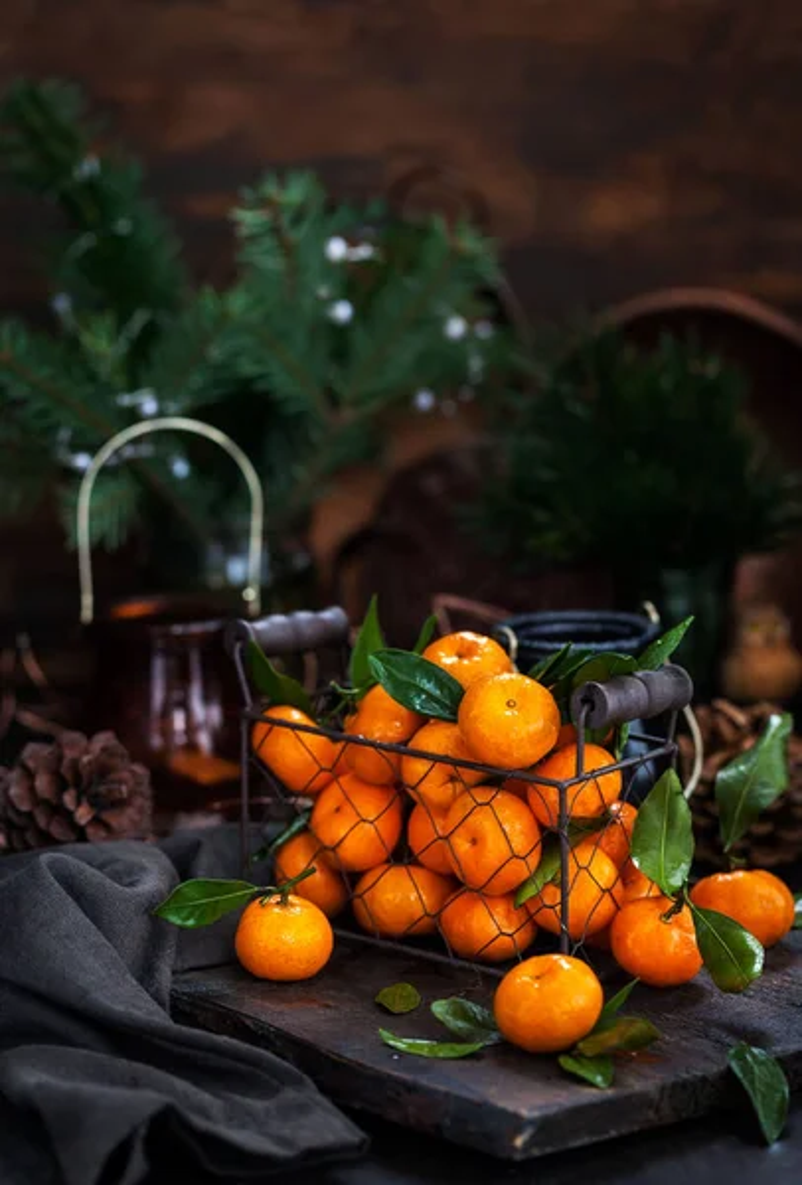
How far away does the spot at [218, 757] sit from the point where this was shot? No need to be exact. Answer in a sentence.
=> From where the picture was taken, the spot at [218, 757] is about 1.6 m away.
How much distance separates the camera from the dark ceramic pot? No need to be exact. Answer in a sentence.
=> The dark ceramic pot lies at roughly 1.5 m from the camera.
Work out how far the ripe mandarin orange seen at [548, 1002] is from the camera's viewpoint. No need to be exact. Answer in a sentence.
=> The ripe mandarin orange seen at [548, 1002] lies at roughly 1.2 m from the camera.
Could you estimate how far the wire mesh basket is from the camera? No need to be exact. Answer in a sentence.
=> In this image, the depth of the wire mesh basket is roughly 1.3 m.
